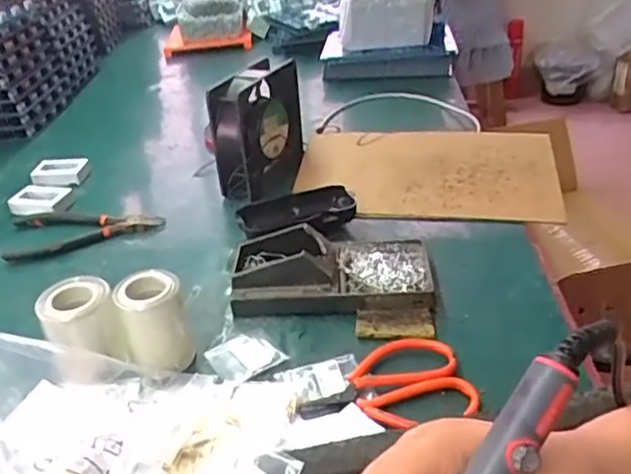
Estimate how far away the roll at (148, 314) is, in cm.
45.5
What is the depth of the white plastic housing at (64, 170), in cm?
75.6
